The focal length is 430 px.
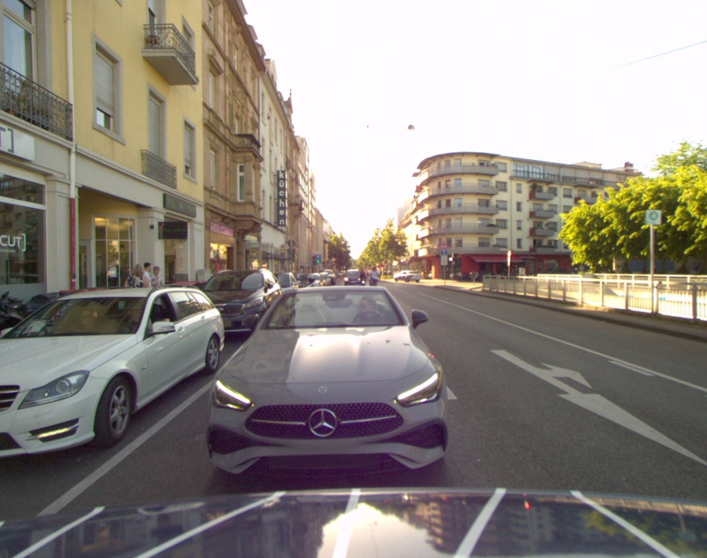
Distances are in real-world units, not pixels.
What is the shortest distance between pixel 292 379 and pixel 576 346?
803cm

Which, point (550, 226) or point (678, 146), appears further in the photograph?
point (550, 226)

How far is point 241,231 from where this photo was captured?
2429cm

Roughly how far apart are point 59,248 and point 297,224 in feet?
139

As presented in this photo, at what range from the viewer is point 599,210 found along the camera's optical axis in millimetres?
31302

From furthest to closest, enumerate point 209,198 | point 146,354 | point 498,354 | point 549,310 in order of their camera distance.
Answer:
point 209,198, point 549,310, point 498,354, point 146,354

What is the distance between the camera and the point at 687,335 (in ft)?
33.5

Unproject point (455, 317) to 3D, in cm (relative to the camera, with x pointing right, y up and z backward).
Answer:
(349, -130, -1460)

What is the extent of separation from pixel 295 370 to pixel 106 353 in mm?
2291

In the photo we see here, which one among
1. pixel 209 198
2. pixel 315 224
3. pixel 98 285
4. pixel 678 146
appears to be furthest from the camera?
pixel 315 224

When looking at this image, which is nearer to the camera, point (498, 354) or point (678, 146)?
point (498, 354)

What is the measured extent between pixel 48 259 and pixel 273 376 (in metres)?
8.95

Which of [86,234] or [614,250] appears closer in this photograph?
[86,234]

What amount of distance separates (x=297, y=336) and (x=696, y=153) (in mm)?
49888

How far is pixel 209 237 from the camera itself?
64.7ft

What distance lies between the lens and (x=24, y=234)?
11.2 metres

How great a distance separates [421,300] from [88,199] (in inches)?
602

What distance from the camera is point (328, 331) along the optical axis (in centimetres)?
606

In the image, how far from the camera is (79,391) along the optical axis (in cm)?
367

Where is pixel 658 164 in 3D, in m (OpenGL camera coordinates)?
(31.53, 11.90, -43.94)

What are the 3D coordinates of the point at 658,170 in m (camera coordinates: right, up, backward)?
(30.23, 10.76, -42.05)

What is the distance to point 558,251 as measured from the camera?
6628 cm

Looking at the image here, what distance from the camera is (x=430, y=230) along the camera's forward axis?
62.7 metres
